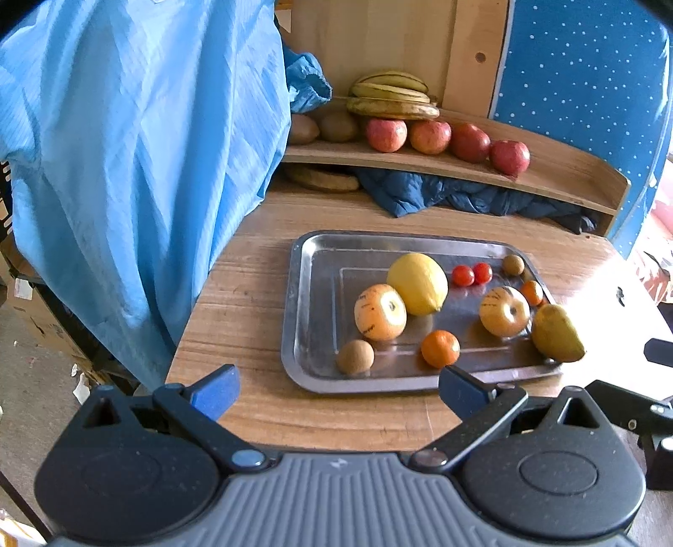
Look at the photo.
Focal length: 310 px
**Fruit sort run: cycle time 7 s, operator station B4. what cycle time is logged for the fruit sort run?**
7 s

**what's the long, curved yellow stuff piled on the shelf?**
Bananas

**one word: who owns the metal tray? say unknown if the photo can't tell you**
Unknown

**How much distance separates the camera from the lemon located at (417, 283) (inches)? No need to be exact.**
approx. 11 inches

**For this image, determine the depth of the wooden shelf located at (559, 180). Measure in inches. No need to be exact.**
approx. 18 inches

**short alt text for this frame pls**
Gripper facing assorted fruit on a wooden table

